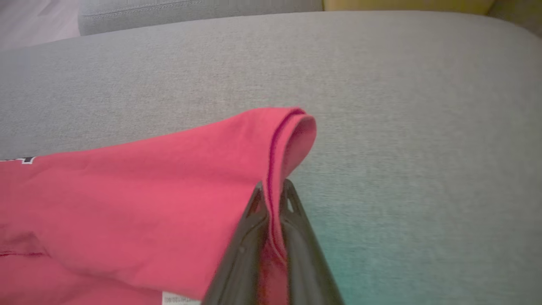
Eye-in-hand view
| range point (346, 272) to point (52, 32) (metres) | 1.772 |
| point (421, 22) depth estimate (metres) | 0.262 |
| point (52, 32) depth (metres) | 1.067 |
